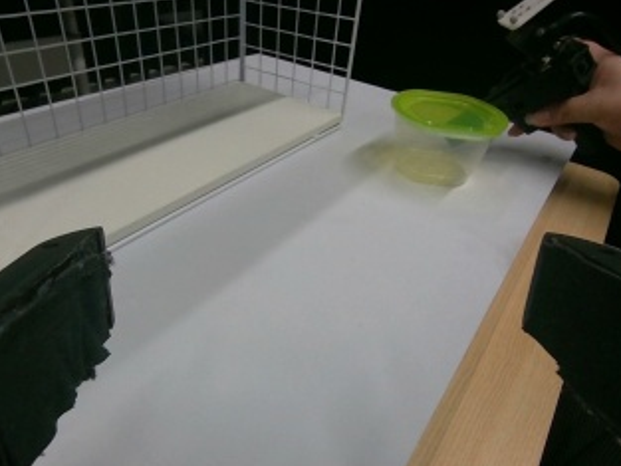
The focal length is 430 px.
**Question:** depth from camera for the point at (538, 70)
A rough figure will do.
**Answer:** 41 cm or so.

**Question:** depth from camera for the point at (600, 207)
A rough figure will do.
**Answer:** 46 cm or so.

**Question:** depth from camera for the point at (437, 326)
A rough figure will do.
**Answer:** 27 cm or so.

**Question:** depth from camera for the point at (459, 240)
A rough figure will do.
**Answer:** 35 cm or so.

